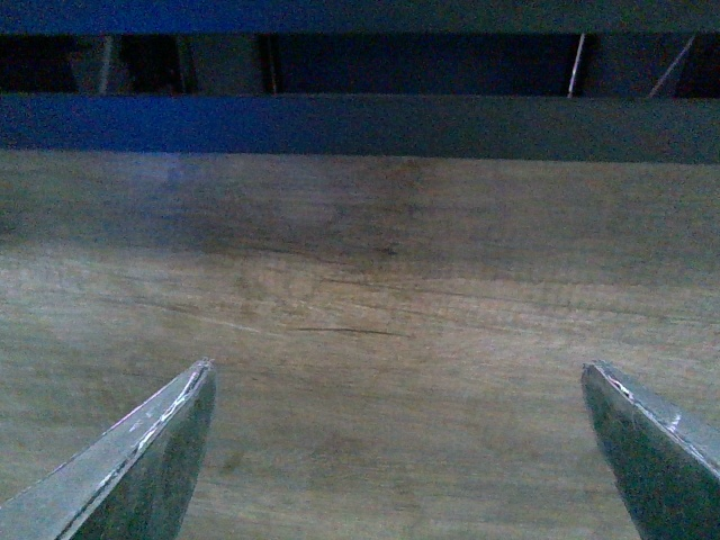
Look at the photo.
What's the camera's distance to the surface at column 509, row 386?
Its depth is about 26.1 cm.

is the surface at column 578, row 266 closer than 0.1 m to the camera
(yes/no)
no

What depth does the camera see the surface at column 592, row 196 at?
The surface at column 592, row 196 sits about 20.6 cm away.

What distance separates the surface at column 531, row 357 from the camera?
The depth is 25.0 cm.

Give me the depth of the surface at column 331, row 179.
Close to 21.4 cm.

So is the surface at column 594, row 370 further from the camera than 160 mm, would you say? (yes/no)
no

